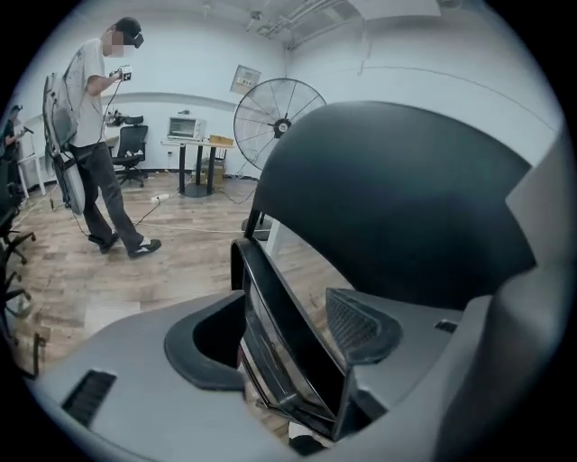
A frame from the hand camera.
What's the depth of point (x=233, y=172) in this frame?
2.826 meters
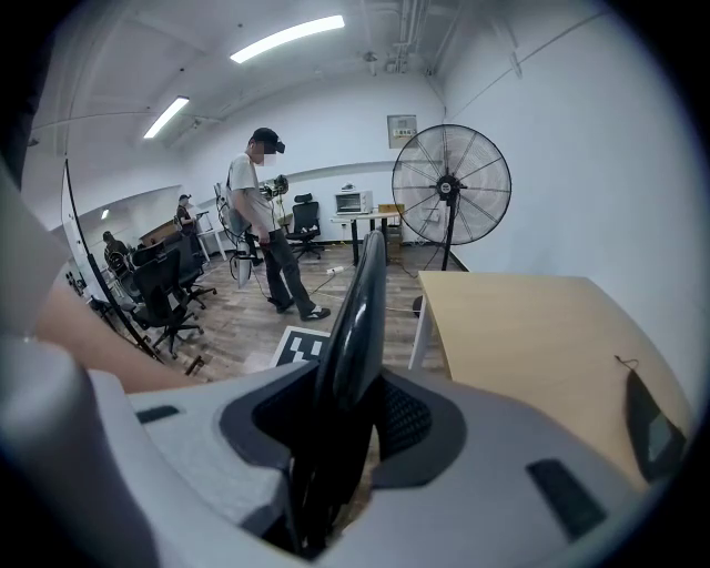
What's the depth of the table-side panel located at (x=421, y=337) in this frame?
0.667 meters
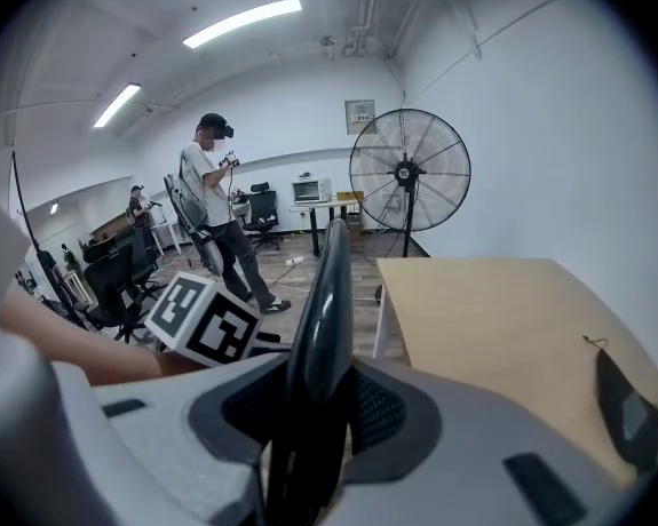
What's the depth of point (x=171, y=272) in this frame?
2.359 meters
